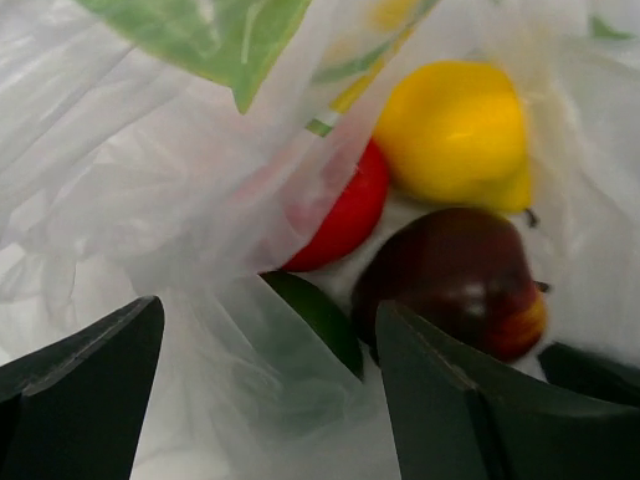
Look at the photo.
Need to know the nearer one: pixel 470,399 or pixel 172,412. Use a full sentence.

Weighing pixel 470,399 against pixel 172,412 for camera distance, the nearer is pixel 470,399.

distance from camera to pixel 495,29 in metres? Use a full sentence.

The distance between the lens and pixel 495,29 is 0.312 m.

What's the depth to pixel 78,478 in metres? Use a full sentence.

The camera sees pixel 78,478 at a depth of 0.089 m.

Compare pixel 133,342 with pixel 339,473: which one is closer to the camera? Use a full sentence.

Out of pixel 133,342 and pixel 339,473, closest to the camera is pixel 133,342.

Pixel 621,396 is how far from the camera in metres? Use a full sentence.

Pixel 621,396 is at a depth of 0.180 m.

